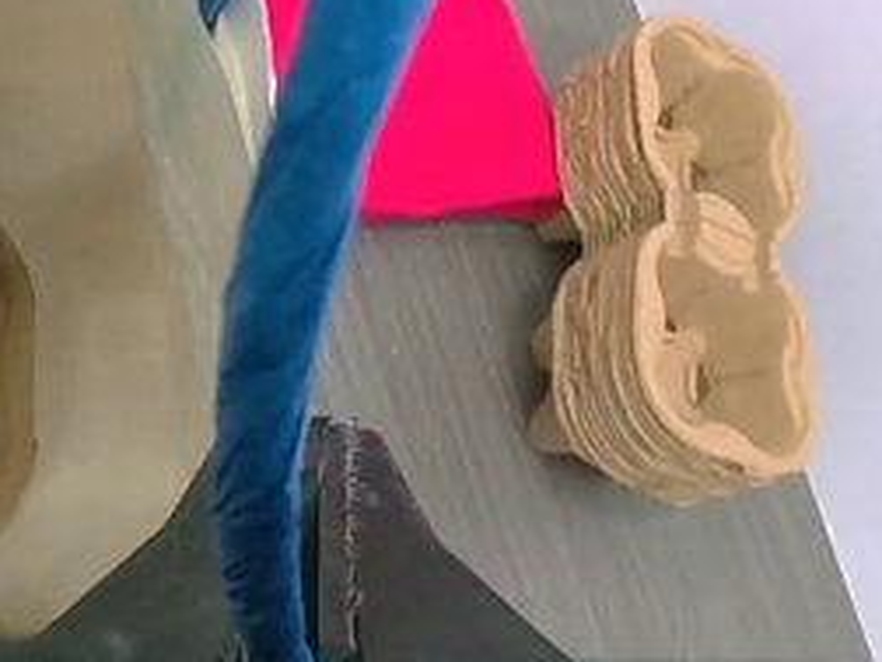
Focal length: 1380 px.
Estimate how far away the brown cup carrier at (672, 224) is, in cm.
62.3
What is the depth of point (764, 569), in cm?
69.2
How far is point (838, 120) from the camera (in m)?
0.704
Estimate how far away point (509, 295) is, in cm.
64.1
